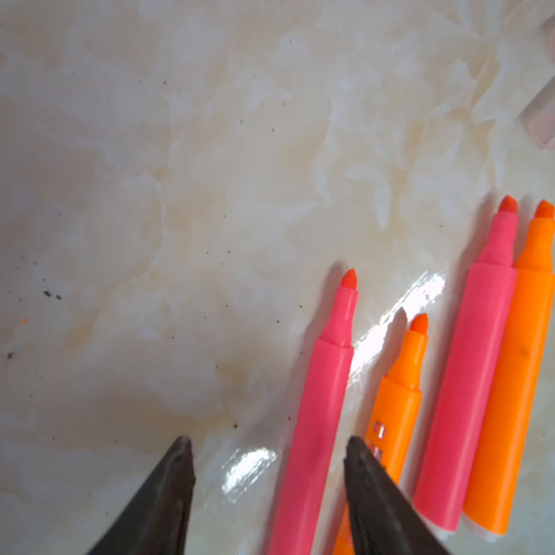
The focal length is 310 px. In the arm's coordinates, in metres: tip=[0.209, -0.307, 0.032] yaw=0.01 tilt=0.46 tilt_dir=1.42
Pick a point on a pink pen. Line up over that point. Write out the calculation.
Pink pen: pixel (319, 413)
Spot straight below the gripper: (258, 416)
Gap right in the image ≈ 0.021 m
Gap up in the image ≈ 0.005 m
Image right, in the arm's axes = (cos(yaw), sin(yaw)) = (cos(0.01), sin(0.01)) = (1.000, 0.010)
Image up, in the arm's axes = (-sin(yaw), cos(yaw)) = (-0.010, 1.000)
Move = gap right × image right + gap up × image up = 0.021 × (1.000, 0.010) + 0.005 × (-0.010, 1.000) = (0.021, 0.005) m
Goal = tip + move = (0.209, -0.307) + (0.021, 0.005) = (0.230, -0.302) m
Distance to move = √(0.021² + 0.005²) = 0.022 m
Already lined up (within 0.02 m)? 0.022 ≥ 0.02, so no
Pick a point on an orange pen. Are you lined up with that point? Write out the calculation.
Orange pen: pixel (399, 399)
Spot straight below the gripper: (258, 416)
Gap right in the image ≈ 0.050 m
Gap up in the image ≈ 0.009 m
Image right, in the arm's axes = (cos(yaw), sin(yaw)) = (cos(0.01), sin(0.01)) = (1.000, 0.010)
Image up, in the arm's axes = (-sin(yaw), cos(yaw)) = (-0.010, 1.000)
Move = gap right × image right + gap up × image up = 0.050 × (1.000, 0.010) + 0.009 × (-0.010, 1.000) = (0.050, 0.009) m
Goal = tip + move = (0.209, -0.307) + (0.050, 0.009) = (0.259, -0.298) m
Distance to move = √(0.050² + 0.009²) = 0.051 m
Lined up (within 0.02 m)? 0.051 ≥ 0.02, so no
